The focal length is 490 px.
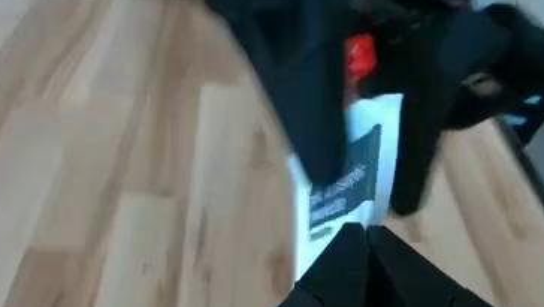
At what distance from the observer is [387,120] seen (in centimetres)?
14.0

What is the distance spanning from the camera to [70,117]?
38.2cm

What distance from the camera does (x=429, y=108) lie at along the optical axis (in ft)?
0.48

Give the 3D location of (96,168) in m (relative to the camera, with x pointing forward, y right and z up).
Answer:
(0.348, -0.119, -0.011)

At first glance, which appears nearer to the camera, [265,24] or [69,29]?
[265,24]

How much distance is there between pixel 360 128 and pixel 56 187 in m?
0.25

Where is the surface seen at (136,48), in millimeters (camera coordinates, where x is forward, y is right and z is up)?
(468, -123, 96)

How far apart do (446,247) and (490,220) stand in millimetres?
62

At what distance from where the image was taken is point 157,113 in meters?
0.41

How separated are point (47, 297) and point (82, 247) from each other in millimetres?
36

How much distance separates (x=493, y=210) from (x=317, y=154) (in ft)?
1.07

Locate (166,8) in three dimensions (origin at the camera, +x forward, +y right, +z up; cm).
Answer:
(53.8, -11.0, 15.4)

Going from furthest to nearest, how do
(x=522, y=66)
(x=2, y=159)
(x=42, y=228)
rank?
1. (x=2, y=159)
2. (x=42, y=228)
3. (x=522, y=66)

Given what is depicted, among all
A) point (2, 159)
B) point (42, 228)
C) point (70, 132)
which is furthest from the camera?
point (70, 132)

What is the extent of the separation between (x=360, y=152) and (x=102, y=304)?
0.20 meters

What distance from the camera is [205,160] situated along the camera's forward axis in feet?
1.23

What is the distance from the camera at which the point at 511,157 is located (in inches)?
18.24

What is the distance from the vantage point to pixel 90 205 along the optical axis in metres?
0.32

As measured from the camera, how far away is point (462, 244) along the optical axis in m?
0.36

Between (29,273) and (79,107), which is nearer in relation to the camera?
(29,273)

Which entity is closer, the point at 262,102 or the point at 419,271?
the point at 419,271

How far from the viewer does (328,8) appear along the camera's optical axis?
135 mm

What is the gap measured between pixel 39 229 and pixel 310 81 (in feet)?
0.78
